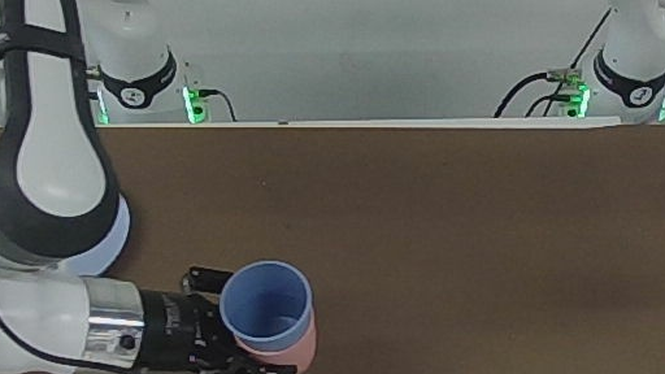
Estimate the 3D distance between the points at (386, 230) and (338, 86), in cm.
94.6
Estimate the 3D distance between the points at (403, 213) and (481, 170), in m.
0.148
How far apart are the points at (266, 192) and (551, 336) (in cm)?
45.9
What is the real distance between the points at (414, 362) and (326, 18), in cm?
108.8
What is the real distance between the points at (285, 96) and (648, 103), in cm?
98.3
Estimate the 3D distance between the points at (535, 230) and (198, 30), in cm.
106.8
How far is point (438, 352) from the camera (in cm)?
101.7
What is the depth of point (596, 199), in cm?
117.2
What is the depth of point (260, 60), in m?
1.903
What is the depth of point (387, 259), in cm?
110.2
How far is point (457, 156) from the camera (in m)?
1.215
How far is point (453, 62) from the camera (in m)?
1.936
